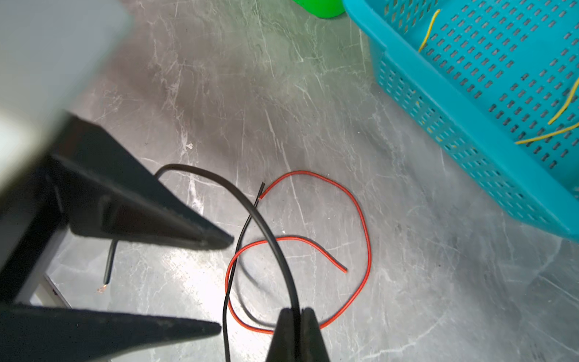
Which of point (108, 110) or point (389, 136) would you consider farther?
point (108, 110)

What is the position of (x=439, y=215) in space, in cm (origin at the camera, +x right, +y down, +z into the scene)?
(14.6, 3.1, 22.8)

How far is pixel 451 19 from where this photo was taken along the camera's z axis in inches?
10.17

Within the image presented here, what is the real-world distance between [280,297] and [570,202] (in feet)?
0.712

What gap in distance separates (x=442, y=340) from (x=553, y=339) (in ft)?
0.300

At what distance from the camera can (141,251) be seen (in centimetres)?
26.8

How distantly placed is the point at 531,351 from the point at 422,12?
31.0 cm

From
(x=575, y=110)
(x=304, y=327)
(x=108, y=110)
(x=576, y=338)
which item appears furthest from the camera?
(x=108, y=110)

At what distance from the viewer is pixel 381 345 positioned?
0.218m

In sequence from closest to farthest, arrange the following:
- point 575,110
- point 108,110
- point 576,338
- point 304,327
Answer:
point 304,327 → point 576,338 → point 575,110 → point 108,110

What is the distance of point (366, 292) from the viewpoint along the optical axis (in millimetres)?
227

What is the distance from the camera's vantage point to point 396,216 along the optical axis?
0.768ft

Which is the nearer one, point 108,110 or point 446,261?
point 446,261

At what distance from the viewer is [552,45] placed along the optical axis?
0.774 ft

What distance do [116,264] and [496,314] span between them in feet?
1.228

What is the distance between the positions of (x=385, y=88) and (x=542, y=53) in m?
0.165

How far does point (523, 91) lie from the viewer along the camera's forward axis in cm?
23.4

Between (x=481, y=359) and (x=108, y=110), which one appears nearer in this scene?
(x=481, y=359)

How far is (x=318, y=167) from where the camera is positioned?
0.834 feet

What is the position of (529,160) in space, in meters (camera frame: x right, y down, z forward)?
(0.134, -0.011, 0.130)

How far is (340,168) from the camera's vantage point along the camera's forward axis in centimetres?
25.1

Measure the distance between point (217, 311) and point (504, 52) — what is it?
381 mm

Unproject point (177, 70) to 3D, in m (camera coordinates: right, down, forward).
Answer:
(-0.132, -0.122, 0.300)
